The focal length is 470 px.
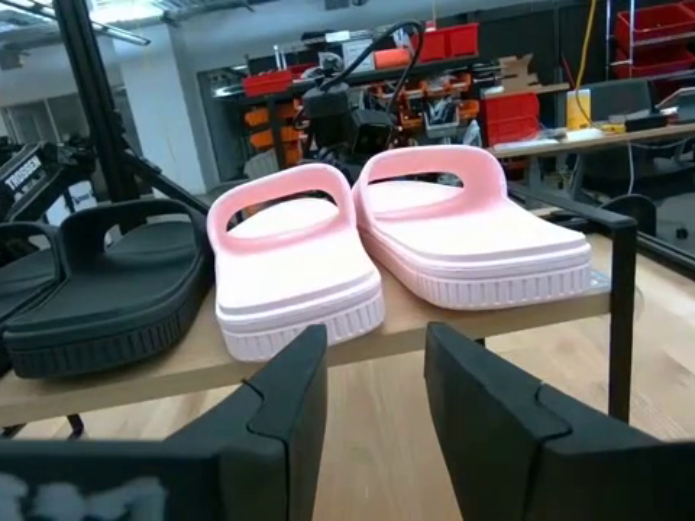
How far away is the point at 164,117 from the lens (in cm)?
447.5

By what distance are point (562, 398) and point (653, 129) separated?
260.0 centimetres

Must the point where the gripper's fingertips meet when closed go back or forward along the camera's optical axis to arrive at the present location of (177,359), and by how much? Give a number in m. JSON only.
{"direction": "forward", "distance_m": 0.107}

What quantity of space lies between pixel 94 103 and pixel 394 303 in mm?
658

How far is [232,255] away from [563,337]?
33.6 centimetres

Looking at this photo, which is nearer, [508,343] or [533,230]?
[533,230]

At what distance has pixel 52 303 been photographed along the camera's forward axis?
0.231 metres

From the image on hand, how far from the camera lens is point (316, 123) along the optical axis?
0.603m

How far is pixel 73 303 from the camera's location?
225 millimetres

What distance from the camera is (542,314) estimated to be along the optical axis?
204 mm

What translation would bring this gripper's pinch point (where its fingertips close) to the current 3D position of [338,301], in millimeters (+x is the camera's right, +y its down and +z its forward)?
(-10, -3, 77)

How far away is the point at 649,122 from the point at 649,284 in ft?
6.906

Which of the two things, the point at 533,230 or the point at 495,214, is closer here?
the point at 533,230

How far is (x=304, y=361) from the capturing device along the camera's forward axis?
0.274 feet

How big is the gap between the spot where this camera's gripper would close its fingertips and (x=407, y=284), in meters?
0.128

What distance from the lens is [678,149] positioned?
2.851 meters

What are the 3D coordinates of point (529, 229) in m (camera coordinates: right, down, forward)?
(0.086, -0.015, 0.225)

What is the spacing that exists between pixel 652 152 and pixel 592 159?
0.374m

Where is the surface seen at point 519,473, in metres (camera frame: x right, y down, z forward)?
(0.023, 0.029, 0.064)

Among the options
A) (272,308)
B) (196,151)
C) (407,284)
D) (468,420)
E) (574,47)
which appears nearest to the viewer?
(468,420)

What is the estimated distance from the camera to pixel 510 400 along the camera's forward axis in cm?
6.9

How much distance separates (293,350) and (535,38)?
4.280 metres

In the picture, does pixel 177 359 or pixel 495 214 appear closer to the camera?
pixel 177 359

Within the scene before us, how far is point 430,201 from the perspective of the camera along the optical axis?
313 mm

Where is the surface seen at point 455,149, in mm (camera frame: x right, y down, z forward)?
(67, -70, 298)

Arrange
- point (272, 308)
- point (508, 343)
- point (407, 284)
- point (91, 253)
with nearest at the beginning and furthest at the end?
point (272, 308) < point (407, 284) < point (91, 253) < point (508, 343)

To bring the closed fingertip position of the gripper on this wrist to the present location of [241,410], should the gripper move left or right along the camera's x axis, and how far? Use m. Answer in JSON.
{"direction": "left", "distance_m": 0.021}
